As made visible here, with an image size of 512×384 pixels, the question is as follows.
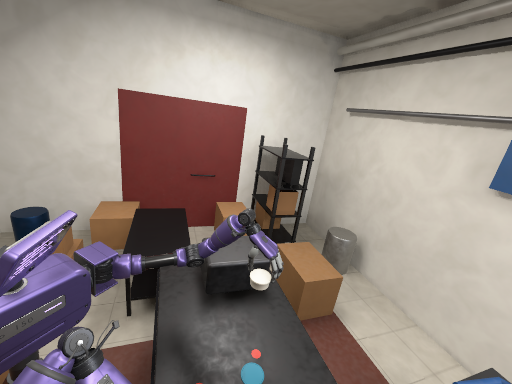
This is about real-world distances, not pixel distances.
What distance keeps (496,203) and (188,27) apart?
415.1cm

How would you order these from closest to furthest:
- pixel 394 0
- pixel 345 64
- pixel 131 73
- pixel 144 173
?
pixel 394 0
pixel 131 73
pixel 144 173
pixel 345 64

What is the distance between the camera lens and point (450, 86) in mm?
2601

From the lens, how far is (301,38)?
3.87 meters

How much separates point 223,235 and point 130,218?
256.8cm

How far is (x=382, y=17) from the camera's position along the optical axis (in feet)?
10.22

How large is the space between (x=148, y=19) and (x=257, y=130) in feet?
7.04

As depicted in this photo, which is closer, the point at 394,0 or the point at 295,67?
the point at 394,0

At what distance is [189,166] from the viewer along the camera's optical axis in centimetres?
399.5

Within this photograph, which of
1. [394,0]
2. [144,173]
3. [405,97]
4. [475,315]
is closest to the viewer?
[475,315]

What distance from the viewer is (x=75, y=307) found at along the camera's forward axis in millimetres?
1124

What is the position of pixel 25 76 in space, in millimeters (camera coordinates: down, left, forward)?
(-1440, 2873, 2962)

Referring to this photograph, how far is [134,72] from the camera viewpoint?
330.8 centimetres

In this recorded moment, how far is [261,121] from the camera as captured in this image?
4136mm

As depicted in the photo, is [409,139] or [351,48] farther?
[351,48]

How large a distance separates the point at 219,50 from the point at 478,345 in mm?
4689

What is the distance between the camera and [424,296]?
281.8 cm

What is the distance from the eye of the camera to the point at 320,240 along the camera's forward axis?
4.59 m

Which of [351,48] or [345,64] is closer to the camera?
[351,48]

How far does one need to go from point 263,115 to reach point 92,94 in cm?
251.5

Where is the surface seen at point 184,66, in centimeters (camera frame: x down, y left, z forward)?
(-183.6, 104.6, 347.7)

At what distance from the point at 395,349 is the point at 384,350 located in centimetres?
13.7

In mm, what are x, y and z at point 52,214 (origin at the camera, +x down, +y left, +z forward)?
(340, 3074, 3591)
